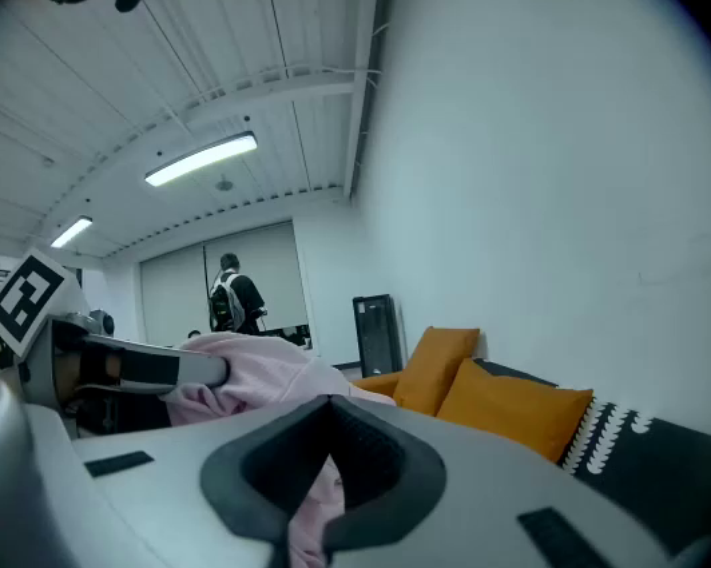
the surface at (405, 209) depth (from camera):
5 feet
the surface at (292, 247) range from camera:
11 feet
range to the surface at (308, 166):
9 feet
